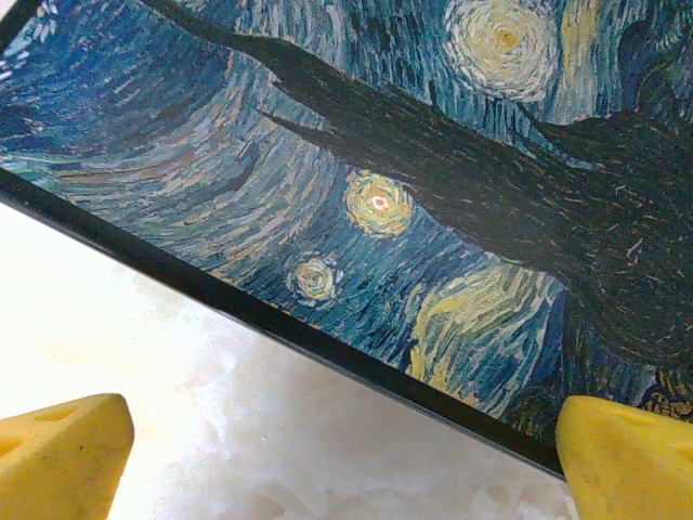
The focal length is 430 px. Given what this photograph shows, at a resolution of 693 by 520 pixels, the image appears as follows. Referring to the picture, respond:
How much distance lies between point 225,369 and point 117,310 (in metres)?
0.044

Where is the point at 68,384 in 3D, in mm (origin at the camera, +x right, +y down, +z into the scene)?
(-94, 42, 146)

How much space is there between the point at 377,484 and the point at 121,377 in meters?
0.104

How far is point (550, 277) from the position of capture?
10.3 cm

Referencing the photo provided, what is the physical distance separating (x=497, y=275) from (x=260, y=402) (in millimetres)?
102

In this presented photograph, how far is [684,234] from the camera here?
0.357ft

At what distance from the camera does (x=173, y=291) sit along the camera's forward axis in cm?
15.8

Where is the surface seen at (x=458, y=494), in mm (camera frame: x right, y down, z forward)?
(49, 95, 173)

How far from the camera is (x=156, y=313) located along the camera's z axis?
6.12 inches

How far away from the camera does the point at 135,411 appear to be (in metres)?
0.150

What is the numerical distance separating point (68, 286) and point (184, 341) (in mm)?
45

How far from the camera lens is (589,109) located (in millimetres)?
119

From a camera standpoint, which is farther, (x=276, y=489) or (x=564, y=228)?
(x=276, y=489)

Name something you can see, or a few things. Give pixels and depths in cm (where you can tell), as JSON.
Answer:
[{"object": "table", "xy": [271, 433], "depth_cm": 16.0}, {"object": "painted box", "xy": [433, 163]}]

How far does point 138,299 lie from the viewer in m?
0.155

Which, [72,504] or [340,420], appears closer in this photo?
[72,504]

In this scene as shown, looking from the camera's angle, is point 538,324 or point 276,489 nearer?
point 538,324

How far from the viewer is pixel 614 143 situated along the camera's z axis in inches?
4.60
